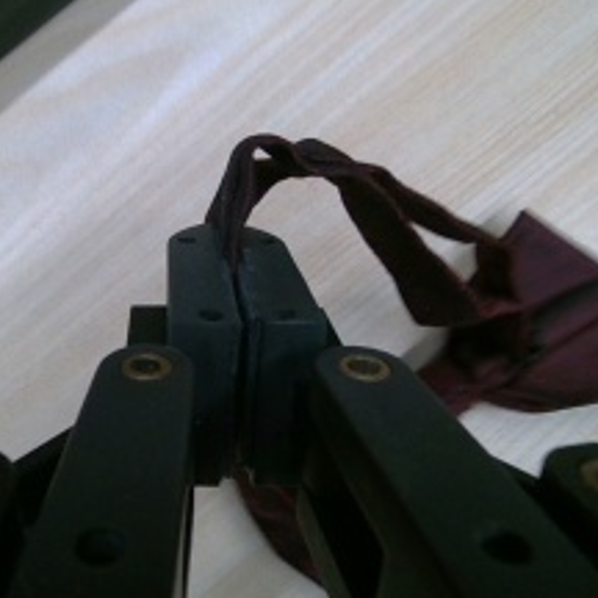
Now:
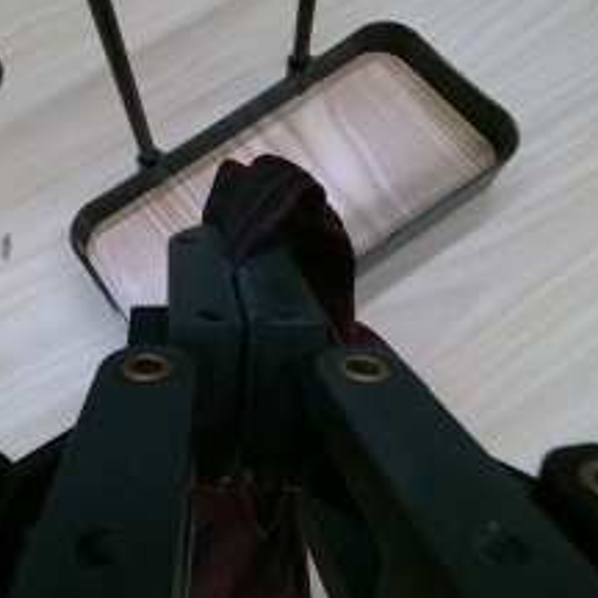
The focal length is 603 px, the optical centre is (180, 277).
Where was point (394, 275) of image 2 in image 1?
[60, 48]
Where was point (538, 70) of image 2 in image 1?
out of view
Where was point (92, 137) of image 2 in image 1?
out of view
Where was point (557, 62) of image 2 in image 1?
out of view
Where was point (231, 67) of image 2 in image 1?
out of view
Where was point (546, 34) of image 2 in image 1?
out of view
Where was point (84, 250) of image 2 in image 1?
out of view
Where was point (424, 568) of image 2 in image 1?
on the gripper
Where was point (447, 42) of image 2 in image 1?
out of view
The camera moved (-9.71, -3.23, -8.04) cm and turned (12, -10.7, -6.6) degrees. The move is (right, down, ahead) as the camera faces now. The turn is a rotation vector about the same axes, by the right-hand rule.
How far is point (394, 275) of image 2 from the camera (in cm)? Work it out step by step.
In image 1: (60, 48)
Lens distortion: small
With the camera's turn undone = (60, 48) rotated by (-12, 10.7, 6.6) degrees = (196, 181)
Disparity in x = 196 − 394 = -198 px
Pixels from centre = 196 − 180 = 16 px
Depth = (focal length × move right − pixels from centre × move ahead) / disparity = (603 × (-9.71) − 16 × (-8.04)) / (-198) = (-5855.13 − (-128.64)) / (-198) = -5726.49 / (-198) = 28.9 cm
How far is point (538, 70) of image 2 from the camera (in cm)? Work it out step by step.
In image 1: out of view, so can't triangulate
Depth by eye ≈ 31.3 cm
